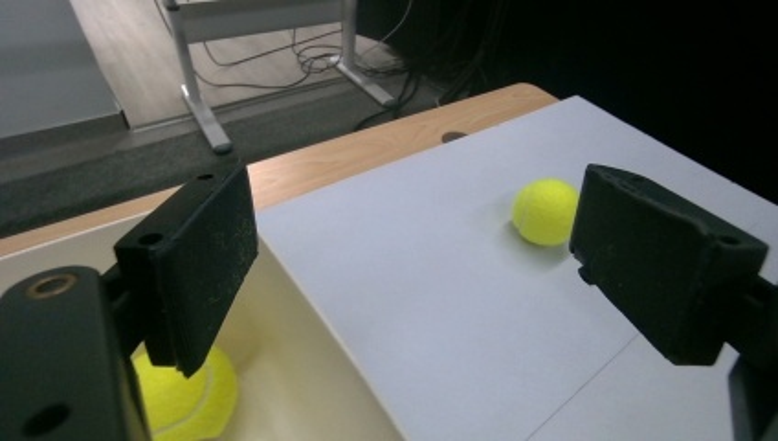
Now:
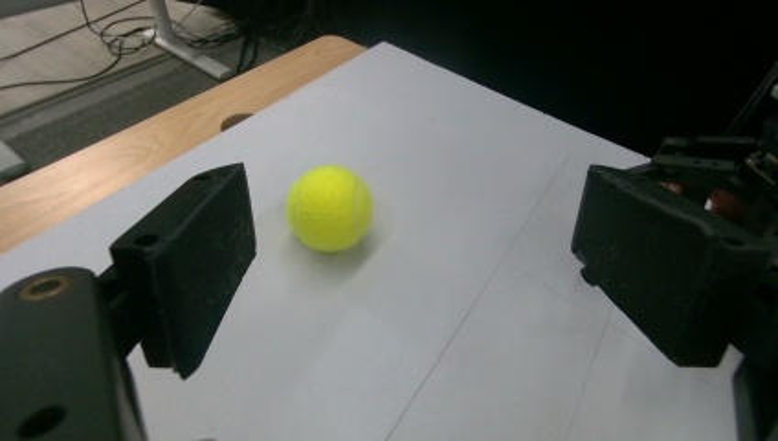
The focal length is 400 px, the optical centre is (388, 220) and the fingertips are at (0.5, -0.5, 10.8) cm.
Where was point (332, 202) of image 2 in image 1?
[560, 204]
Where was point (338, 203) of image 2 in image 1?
[565, 206]
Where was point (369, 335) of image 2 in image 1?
[568, 313]
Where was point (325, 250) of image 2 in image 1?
[538, 243]
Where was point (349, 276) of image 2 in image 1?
[553, 266]
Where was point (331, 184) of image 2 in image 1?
[560, 191]
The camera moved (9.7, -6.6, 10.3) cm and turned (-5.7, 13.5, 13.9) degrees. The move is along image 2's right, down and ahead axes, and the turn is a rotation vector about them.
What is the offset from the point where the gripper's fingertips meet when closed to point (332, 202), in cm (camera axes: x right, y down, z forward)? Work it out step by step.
In image 1: (560, 204)
Lens distortion: small
Corrected for the turn = (560, 204) rotated by (5.7, -13.5, -13.9) degrees = (446, 139)
Disparity in x = 446 − 332 = 114 px
Pixels from centre = 446 − 388 = 58 px
Depth = (focal length × move right − pixels from centre × move ahead) / disparity = (400 × 9.7 − 58 × 10.3) / 114 = (3880 − 597.4) / 114 = 3282.6 / 114 = 28.8 cm
Right of the camera = (x − centre x) × depth / focal length = (332 − 388) × 28.8 / 400 = -4.0 cm
Down from the camera = (y − centre y) × depth / focal length = (202 − 220) × 28.8 / 400 = -1.3 cm
From the fingertips = (right, down, depth) − fingertips = (-4.0, -1.3, 28.8) − (0.5, -0.5, 10.8) = (-4.5, -0.8, 18.0) cm
Between the fingers? no
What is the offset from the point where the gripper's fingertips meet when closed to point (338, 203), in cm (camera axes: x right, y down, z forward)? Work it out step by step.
In image 1: (565, 206)
Lens distortion: small
Corrected for the turn = (565, 206) rotated by (5.7, -13.5, -13.9) degrees = (451, 140)
Disparity in x = 451 − 338 = 113 px
Pixels from centre = 451 − 388 = 63 px
Depth = (focal length × move right − pixels from centre × move ahead) / disparity = (400 × 9.7 − 63 × 10.3) / 113 = (3880 − 648.9) / 113 = 3231.1 / 113 = 28.6 cm
Right of the camera = (x − centre x) × depth / focal length = (338 − 388) × 28.6 / 400 = -3.6 cm
Down from the camera = (y − centre y) × depth / focal length = (203 − 220) × 28.6 / 400 = -1.2 cm
From the fingertips = (right, down, depth) − fingertips = (-3.6, -1.2, 28.6) − (0.5, -0.5, 10.8) = (-4.1, -0.7, 17.8) cm
Between the fingers? no
